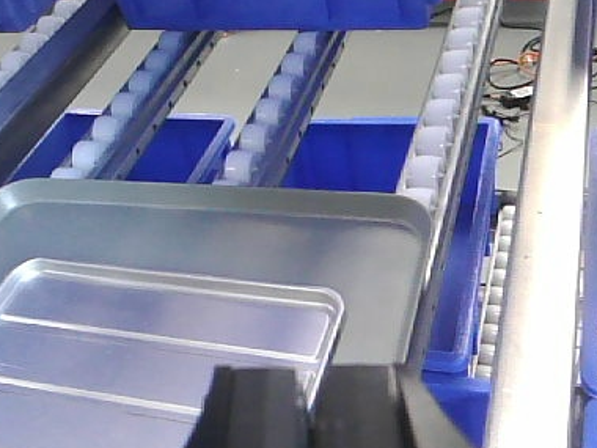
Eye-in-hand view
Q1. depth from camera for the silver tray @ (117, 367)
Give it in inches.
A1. 18.3 in

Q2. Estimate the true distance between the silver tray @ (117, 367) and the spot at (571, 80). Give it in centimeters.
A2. 37.0 cm

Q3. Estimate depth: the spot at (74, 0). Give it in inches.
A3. 31.0 in

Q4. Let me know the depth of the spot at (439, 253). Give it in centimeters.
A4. 50.1 cm

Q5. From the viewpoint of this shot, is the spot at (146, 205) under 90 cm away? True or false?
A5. true

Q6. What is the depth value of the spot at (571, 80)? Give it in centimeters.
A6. 55.8 cm

